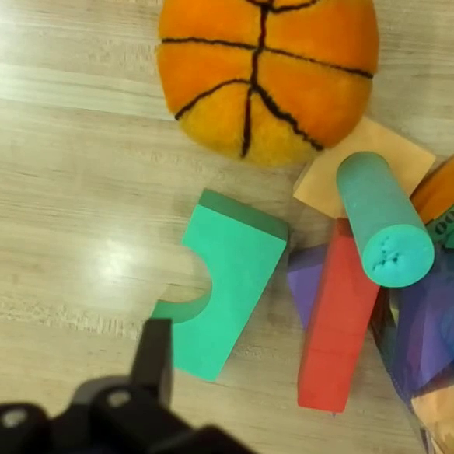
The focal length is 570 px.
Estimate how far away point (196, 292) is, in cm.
50.6
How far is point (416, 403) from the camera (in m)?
0.380
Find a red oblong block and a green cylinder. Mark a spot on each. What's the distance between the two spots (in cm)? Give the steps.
Red oblong block: pixel (336, 342), depth: about 42.0 cm
Green cylinder: pixel (383, 218), depth: about 31.0 cm
Gap in the image plane: about 8.0 cm
Depth gap = 42.0 - 31.0 = 11.0 cm
Distance = sqrt(gap in the image plane^2 + depth gap^2) = sqrt(8.0^2 + 11.0^2) = 13.6 cm
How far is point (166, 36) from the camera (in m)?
0.334
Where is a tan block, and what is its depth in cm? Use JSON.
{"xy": [329, 183], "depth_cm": 42.3}
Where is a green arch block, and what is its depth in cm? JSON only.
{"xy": [228, 288], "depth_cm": 45.8}
